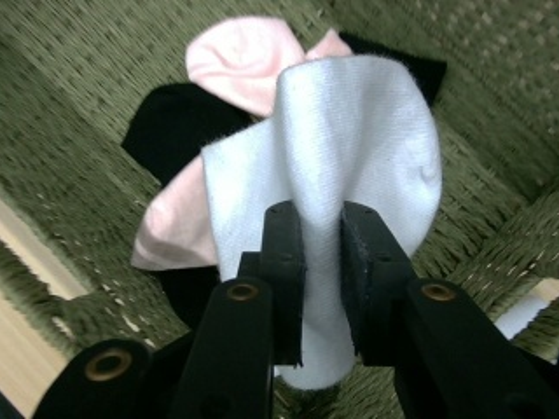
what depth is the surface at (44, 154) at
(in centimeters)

27.0 centimeters

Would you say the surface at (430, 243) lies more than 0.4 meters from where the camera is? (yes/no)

no

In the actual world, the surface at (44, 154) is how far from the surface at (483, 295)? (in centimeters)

29.7 centimeters

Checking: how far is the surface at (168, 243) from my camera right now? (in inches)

9.1 inches

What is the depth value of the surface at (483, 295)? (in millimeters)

200 millimeters

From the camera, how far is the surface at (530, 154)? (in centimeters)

24.3 centimeters

